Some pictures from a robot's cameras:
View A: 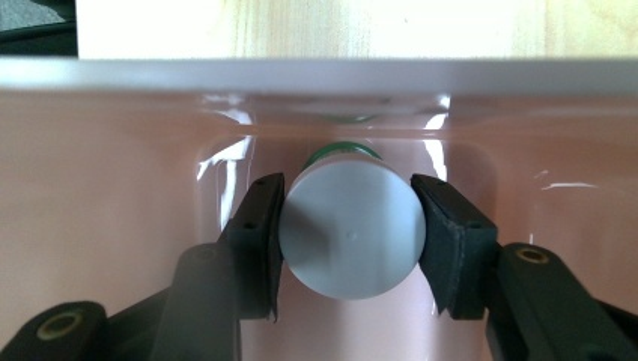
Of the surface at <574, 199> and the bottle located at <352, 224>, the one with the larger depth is the surface at <574, 199>.
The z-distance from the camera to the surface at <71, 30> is 340 mm.
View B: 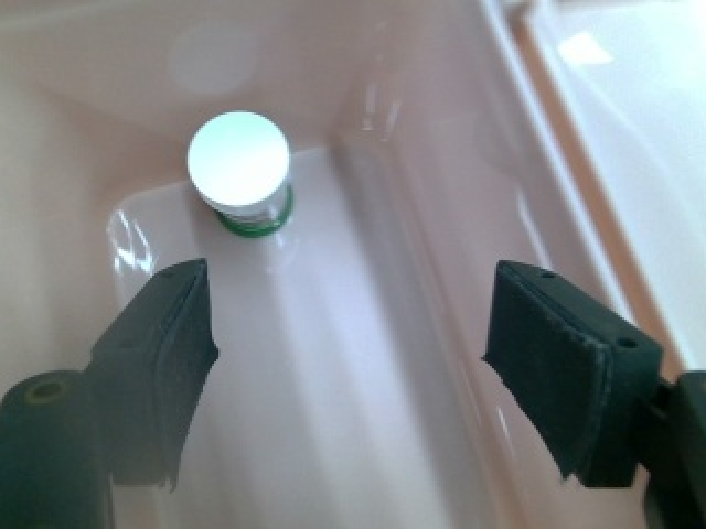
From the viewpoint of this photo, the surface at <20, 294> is 144 mm away.
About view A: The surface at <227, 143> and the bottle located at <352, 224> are 97 mm apart.
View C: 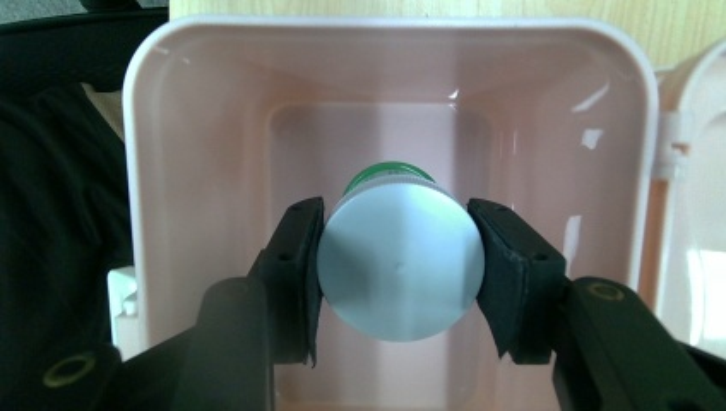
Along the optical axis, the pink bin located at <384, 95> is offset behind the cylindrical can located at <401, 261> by 136 mm.
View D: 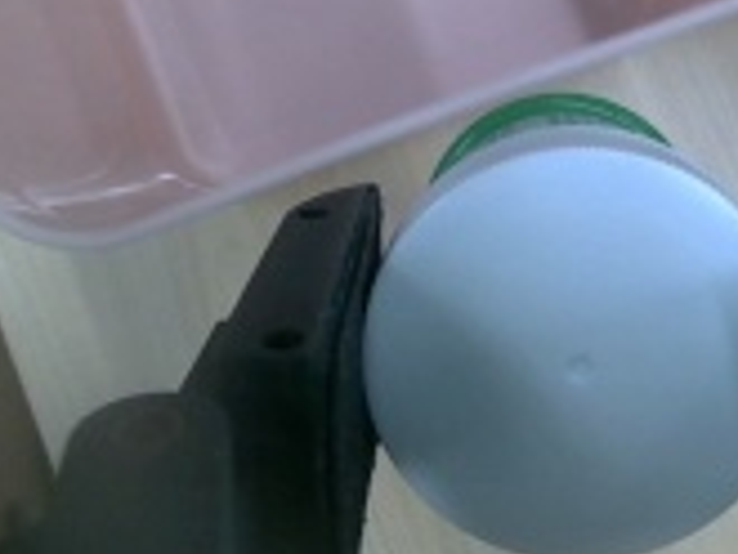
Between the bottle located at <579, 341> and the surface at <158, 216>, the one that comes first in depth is the bottle located at <579, 341>.
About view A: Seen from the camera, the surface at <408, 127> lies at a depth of 146 mm.
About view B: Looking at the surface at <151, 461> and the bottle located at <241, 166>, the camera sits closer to the surface at <151, 461>.
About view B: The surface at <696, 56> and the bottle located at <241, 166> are 245 mm apart.
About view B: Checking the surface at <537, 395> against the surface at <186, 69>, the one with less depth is the surface at <537, 395>.
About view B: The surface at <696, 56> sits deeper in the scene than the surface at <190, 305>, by 178 mm.
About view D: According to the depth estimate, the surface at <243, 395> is 75 mm from the camera.
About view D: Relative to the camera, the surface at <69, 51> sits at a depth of 241 mm.
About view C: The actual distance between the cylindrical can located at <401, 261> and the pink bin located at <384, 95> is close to 157 mm.
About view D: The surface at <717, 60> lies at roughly 273 mm from the camera.
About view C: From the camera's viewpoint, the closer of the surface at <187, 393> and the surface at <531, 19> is the surface at <187, 393>.
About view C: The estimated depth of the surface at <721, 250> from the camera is 232 mm.
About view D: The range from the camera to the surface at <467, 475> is 89 mm.
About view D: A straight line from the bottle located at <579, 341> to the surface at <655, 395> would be 8 mm long.
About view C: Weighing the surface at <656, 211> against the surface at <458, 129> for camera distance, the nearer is the surface at <656, 211>.
